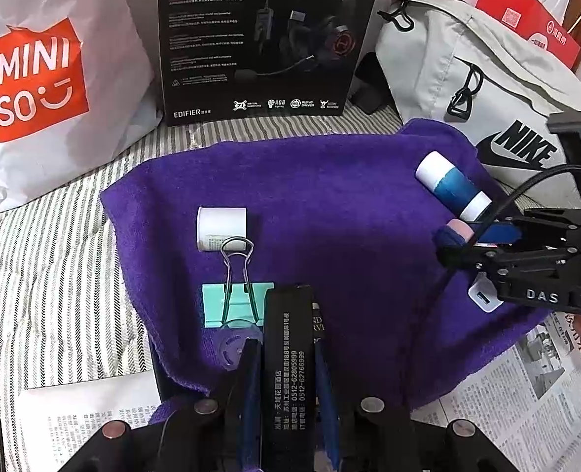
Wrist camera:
(1) From the camera, how far is the point at x=490, y=423? (in cm)
Solution: 14.8 cm
(2) depth of the point at x=394, y=439
(in cm)
Solution: 5.9 cm
(3) How far into the scene is the point at x=175, y=321, counting from the camera? (in cm)
Solution: 14.8 cm
(4) As seen in the photo, which lies farther from the camera: the point at x=405, y=68 or the point at x=414, y=332?
Solution: the point at x=405, y=68
(5) Please tell me the depth of the point at x=121, y=356 as seen from the camera. (in cm)
Solution: 15.4 cm
(6) At what distance from the camera does the point at x=122, y=254 appear? (in cm)
Solution: 16.0 cm
